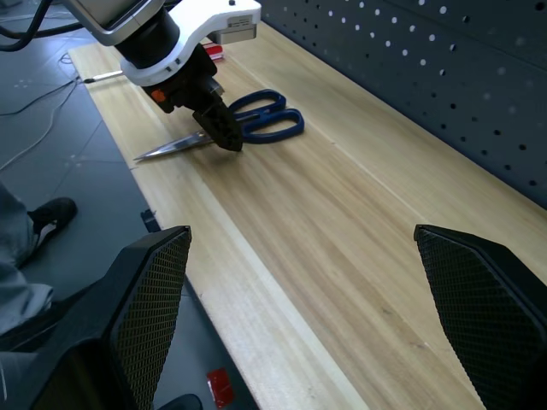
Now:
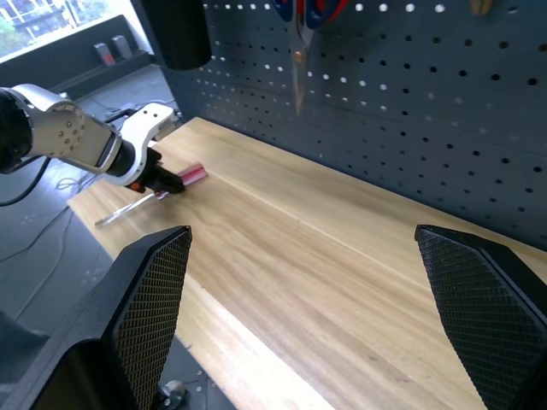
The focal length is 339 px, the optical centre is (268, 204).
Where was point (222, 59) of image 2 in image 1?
out of view
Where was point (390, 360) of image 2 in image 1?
[406, 319]
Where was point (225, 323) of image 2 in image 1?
[221, 225]
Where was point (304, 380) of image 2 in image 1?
[300, 312]
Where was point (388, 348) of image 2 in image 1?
[406, 306]
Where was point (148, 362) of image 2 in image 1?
on the gripper
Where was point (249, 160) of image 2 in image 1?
[290, 66]
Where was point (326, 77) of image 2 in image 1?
out of view
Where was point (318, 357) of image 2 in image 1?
[322, 292]
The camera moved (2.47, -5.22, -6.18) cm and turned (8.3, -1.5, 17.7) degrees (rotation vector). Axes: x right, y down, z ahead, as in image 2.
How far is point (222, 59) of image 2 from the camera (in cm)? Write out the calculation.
In image 1: out of view, so can't triangulate
Depth ~ 50.5 cm
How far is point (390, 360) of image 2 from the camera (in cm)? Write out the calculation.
In image 1: (406, 319)
Lens distortion: small
Corrected for the turn = (406, 319) rotated by (-8.3, 1.5, -17.7) degrees = (462, 325)
Shift in x = 462 - 390 = 72 px
Pixels from centre = 462 - 268 = 194 px
Depth = (focal length * move right - pixels from centre * move ahead) / shift = (339 * 2.47 - 194 * (-6.18)) / 72 = (837.33 - (-1198.92)) / 72 = 2036.25 / 72 = 28.3 cm
